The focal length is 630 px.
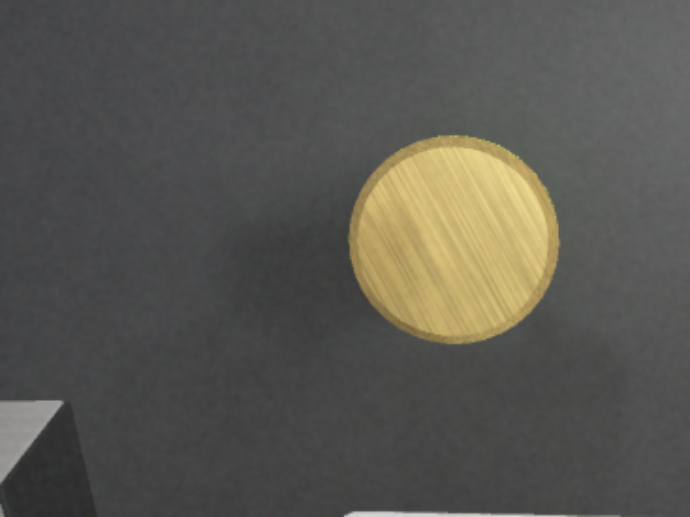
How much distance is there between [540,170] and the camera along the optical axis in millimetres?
311

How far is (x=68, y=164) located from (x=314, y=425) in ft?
0.662

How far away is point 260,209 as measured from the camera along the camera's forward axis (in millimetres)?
348

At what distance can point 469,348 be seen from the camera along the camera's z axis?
1.092ft

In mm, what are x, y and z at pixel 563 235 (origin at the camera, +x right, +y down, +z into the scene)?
(110, -11, 313)

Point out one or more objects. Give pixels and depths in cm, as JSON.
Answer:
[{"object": "can", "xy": [454, 239], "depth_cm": 21.7}]

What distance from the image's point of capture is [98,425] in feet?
1.282

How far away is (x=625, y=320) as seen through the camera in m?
0.312

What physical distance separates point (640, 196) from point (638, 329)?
68 millimetres

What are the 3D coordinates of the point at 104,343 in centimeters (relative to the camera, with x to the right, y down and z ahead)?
(-13.8, 4.9, 38.2)

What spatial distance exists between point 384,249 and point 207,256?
163 millimetres

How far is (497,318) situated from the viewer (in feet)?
0.713

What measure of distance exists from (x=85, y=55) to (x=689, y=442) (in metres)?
0.381

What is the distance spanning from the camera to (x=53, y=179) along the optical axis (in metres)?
0.374

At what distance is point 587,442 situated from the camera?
0.326 metres
